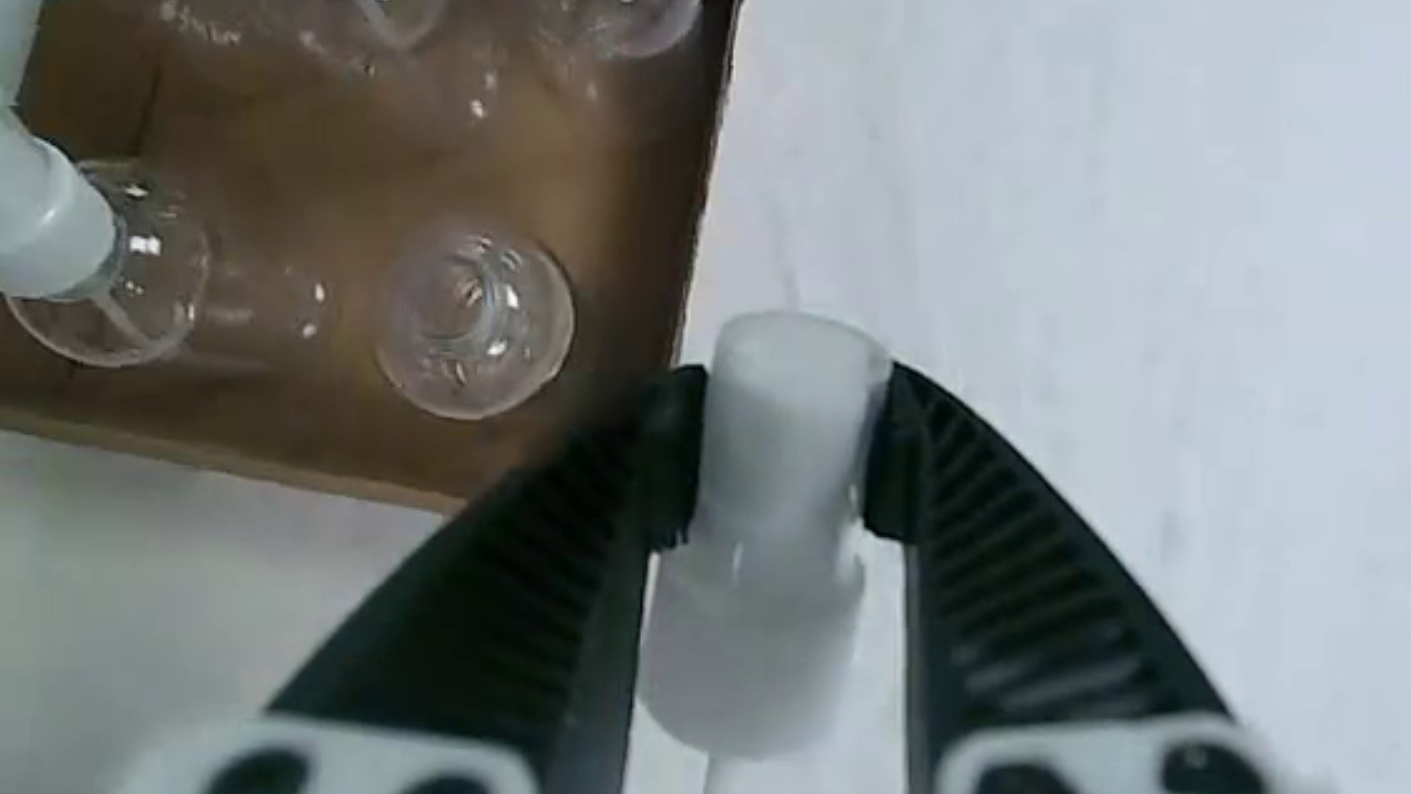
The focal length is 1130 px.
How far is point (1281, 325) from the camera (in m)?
0.328
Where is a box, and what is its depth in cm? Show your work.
Location: (297, 154)
Opposite edges: (31, 126), (700, 221)
Apparent span = √((700 - 31)² + (221 - 126)²) = 676 px
True span ≈ 18.0 cm
Depth = focal length · true span / apparent span = 1130 · 18.0 / 676 = 30.1 cm
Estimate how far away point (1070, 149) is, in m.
0.328
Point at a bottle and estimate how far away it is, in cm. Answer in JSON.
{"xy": [119, 277], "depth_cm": 21.0}
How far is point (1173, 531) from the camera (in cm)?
31.9
